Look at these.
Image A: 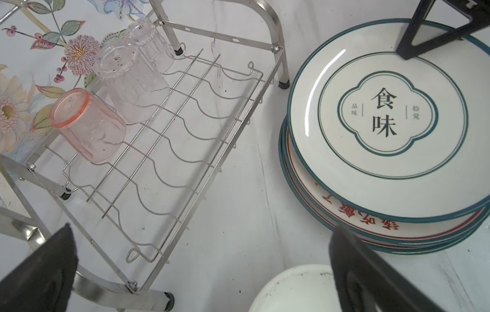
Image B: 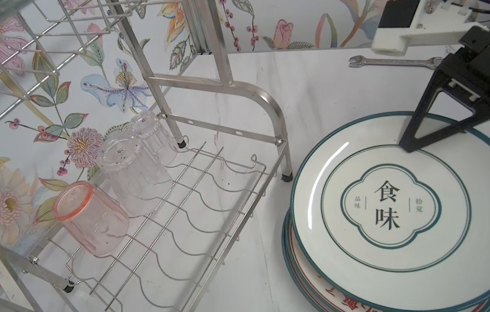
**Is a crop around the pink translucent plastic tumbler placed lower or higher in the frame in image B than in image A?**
Lower.

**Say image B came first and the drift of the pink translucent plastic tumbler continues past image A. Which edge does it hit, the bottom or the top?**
The top.

